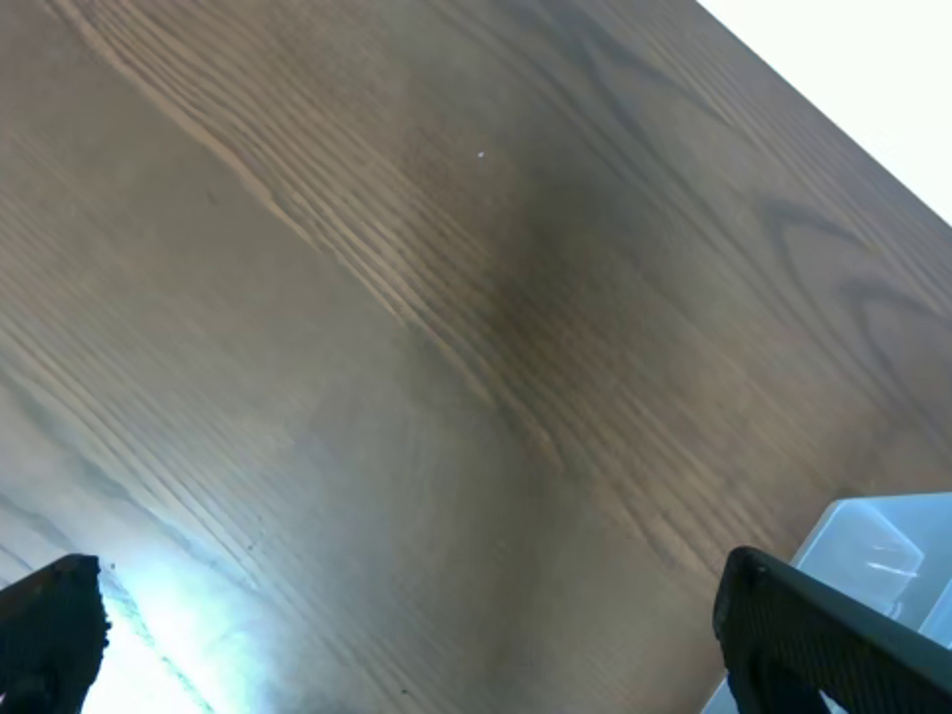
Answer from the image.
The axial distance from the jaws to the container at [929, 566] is 7.6 inches.
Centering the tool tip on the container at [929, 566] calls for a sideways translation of 11.5 inches to the right.
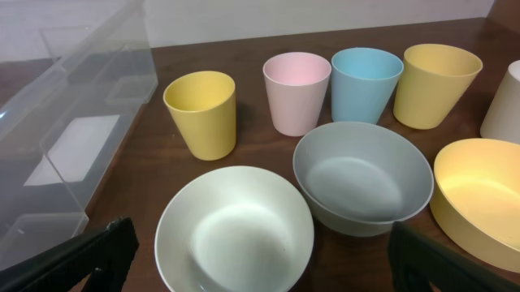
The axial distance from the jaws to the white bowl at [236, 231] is 4.5 inches.
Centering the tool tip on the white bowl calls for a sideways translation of 0.8 inches to the left.
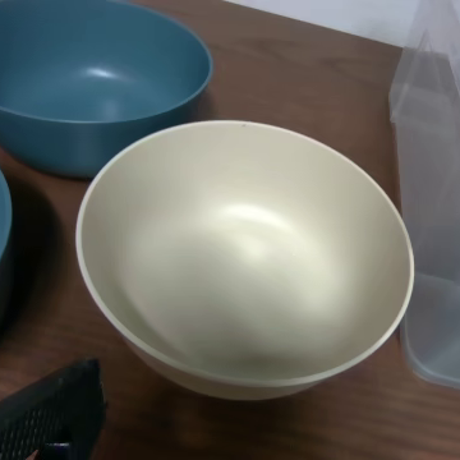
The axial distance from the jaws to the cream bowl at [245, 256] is 6.7 inches.
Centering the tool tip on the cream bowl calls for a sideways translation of 1.2 inches to the left.
